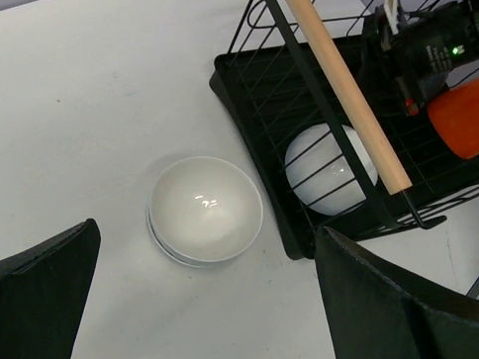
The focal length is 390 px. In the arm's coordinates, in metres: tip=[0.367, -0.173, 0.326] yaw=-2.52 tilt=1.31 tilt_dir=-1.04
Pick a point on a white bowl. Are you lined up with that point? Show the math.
White bowl: at (206, 204)
Where the gripper would land if it went straight down: (124, 312)
Gap right in the picture: about 0.074 m
Gap up in the picture: about 0.118 m
Picture right, in the arm's axes = (cos(yaw), sin(yaw)) = (cos(-2.52), sin(-2.52)) = (-0.813, -0.582)
Picture up, in the arm's axes = (-sin(yaw), cos(yaw)) = (0.582, -0.813)
Move = gap right * picture right + gap up * picture up = 0.074 * (-0.813, -0.582) + 0.118 * (0.582, -0.813) = (0.009, -0.139) m
New position = tip + move = (0.367, -0.173) + (0.009, -0.139) = (0.376, -0.312) m
Distance to move = sqrt(0.009^2 + (-0.139)^2) = 0.139 m
Lined up (within 0.02 m)? 0.139 >= 0.02, so no
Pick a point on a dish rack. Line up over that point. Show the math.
Dish rack: at (269, 81)
Where the gripper would land if it went straight down: (124, 312)
Gap right in the picture: about 0.165 m
Gap up in the picture: about 0.322 m
Picture right, in the arm's axes = (cos(yaw), sin(yaw)) = (cos(-2.52), sin(-2.52)) = (-0.813, -0.582)
Picture up, in the arm's axes = (-sin(yaw), cos(yaw)) = (0.582, -0.813)
Move = gap right * picture right + gap up * picture up = 0.165 * (-0.813, -0.582) + 0.322 * (0.582, -0.813) = (0.053, -0.358) m
New position = tip + move = (0.367, -0.173) + (0.053, -0.358) = (0.420, -0.531) m
Distance to move = sqrt(0.053^2 + (-0.358)^2) = 0.362 m
Already lined up (within 0.02 m)? 0.362 >= 0.02, so no
